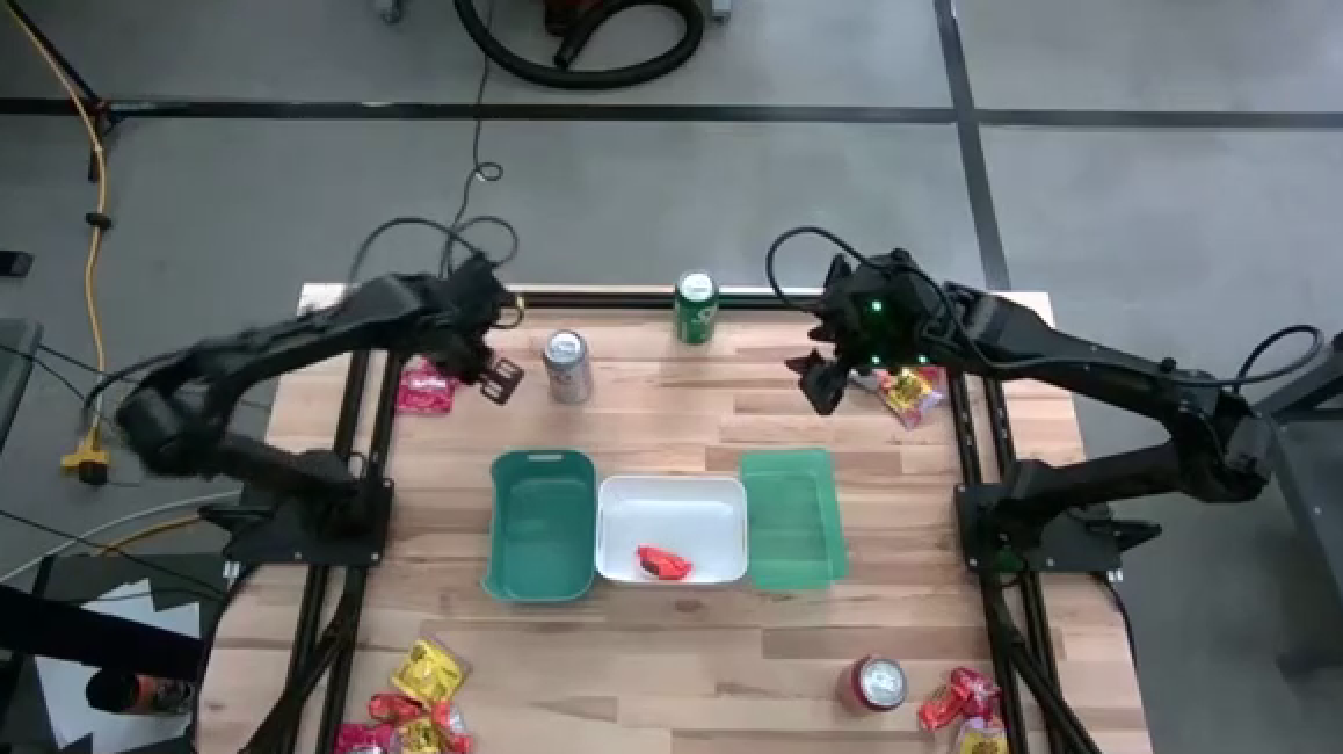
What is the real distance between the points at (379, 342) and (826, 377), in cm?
48.6
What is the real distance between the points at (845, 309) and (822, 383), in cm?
8.5
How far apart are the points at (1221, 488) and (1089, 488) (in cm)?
14.9
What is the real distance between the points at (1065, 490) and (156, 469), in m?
0.944
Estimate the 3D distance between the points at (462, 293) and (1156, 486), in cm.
77.3
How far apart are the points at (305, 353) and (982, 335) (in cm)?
65.7
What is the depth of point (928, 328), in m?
0.731
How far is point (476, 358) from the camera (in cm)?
97.4
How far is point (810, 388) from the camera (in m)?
0.819
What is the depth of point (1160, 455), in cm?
74.9
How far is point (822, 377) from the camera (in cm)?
82.0
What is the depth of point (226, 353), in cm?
67.8
